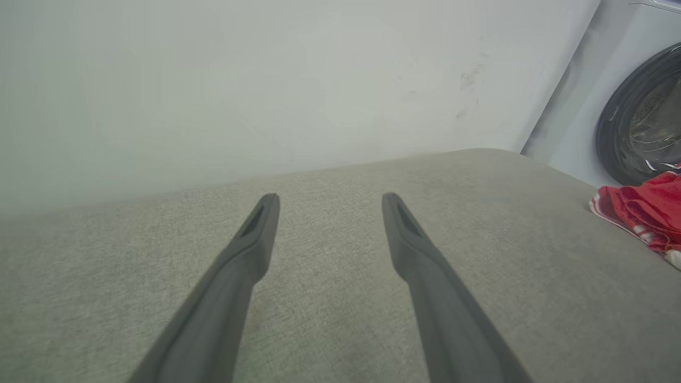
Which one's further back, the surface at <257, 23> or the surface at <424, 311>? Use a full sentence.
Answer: Between the surface at <257, 23> and the surface at <424, 311>, the greater distance from the camera belongs to the surface at <257, 23>.
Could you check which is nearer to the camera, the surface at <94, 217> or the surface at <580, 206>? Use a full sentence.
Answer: Of the surface at <94, 217> and the surface at <580, 206>, the shallower in depth is the surface at <94, 217>.
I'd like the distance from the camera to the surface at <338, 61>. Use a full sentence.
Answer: The estimated depth of the surface at <338, 61> from the camera is 45.0 cm.
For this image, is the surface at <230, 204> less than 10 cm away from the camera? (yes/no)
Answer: no
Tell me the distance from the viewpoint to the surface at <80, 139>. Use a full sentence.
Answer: Looking through the camera, the surface at <80, 139> is about 32.1 cm away.
